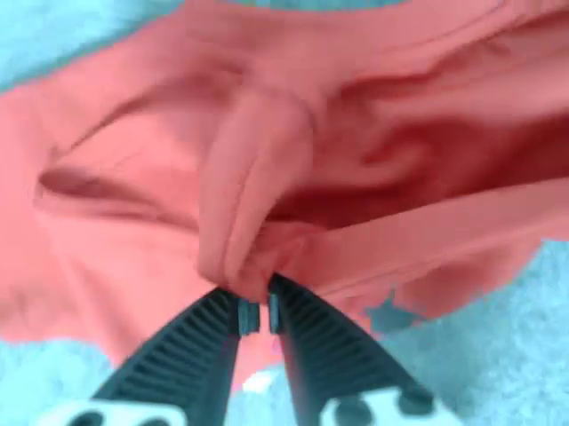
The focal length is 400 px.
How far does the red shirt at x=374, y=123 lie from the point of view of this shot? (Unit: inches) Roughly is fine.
Somewhere near 6 inches.
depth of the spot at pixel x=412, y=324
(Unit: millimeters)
Roughly 222 millimeters from the viewpoint.
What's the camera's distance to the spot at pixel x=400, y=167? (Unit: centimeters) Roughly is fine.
Estimated at 17 centimeters.
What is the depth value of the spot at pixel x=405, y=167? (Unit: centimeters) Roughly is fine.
Close to 17 centimeters.
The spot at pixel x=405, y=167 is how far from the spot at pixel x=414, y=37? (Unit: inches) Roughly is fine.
Somewhere around 2 inches.
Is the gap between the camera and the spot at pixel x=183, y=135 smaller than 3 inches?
no
